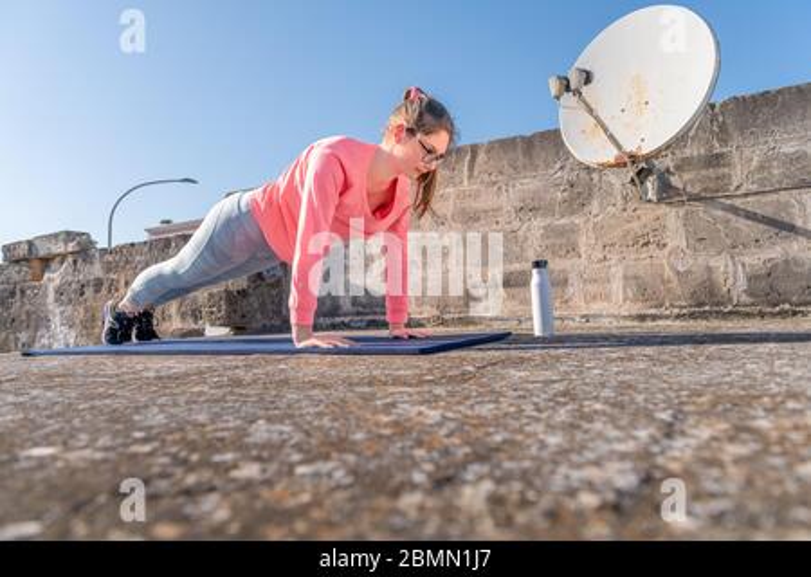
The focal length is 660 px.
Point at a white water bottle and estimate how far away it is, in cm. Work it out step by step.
Position in the image: (541, 300)
Edges: (539, 260), (543, 336)
Span in pixels = sqrt((543 - 539)^2 + (336 - 260)^2) = 76 px
Real span ≈ 24.7 cm
Depth = focal length * real span / span in pixels = 660 * 24.7 / 76 = 214.5 cm
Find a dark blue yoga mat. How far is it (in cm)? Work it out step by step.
Position in the image: (278, 347)
Edges: (22, 354), (509, 336)
Span in pixels = sqrt((509 - 22)^2 + (354 - 336)^2) = 487 px
Real span ≈ 143.3 cm
Depth = focal length * real span / span in pixels = 660 * 143.3 / 487 = 194.2 cm
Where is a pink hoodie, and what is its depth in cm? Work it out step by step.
Position in the image: (332, 211)
Edges: (301, 154), (390, 321)
Span in pixels = sqrt((390 - 301)^2 + (321 - 154)^2) = 189 px
Real span ≈ 56.8 cm
Depth = focal length * real span / span in pixels = 660 * 56.8 / 189 = 198.3 cm
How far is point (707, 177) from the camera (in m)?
2.632
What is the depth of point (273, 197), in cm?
218.1
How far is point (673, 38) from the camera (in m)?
2.442
